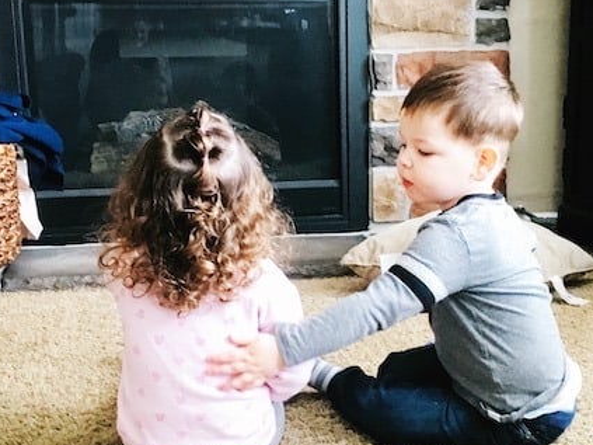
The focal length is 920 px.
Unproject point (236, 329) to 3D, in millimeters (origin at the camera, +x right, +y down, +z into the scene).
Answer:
(-70, 124, 1077)

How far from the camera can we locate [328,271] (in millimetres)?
2165

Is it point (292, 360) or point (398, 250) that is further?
point (398, 250)

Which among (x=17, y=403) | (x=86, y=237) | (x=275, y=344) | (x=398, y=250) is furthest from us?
(x=86, y=237)

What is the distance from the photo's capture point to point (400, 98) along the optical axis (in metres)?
2.46

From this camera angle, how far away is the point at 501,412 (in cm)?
114

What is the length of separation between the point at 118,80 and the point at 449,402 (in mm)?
1564

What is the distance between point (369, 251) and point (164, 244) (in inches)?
40.7

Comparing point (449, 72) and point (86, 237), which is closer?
point (449, 72)

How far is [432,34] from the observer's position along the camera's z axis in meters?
2.45

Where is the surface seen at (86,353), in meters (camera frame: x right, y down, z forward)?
(-0.36, 0.22, 1.59)

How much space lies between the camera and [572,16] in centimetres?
244

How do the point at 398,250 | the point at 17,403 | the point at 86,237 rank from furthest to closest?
the point at 86,237, the point at 398,250, the point at 17,403

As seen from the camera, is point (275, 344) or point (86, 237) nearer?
point (275, 344)

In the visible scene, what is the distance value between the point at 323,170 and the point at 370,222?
0.19m

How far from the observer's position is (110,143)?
2485 mm

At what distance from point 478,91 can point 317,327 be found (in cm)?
34

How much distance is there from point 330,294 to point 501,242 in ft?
2.96

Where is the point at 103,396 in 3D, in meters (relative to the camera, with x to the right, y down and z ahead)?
(-0.29, 0.26, 1.39)

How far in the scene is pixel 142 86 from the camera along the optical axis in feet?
8.09

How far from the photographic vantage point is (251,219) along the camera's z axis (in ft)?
3.47

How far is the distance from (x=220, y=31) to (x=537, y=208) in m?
1.01

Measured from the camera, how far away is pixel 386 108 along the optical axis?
2469mm
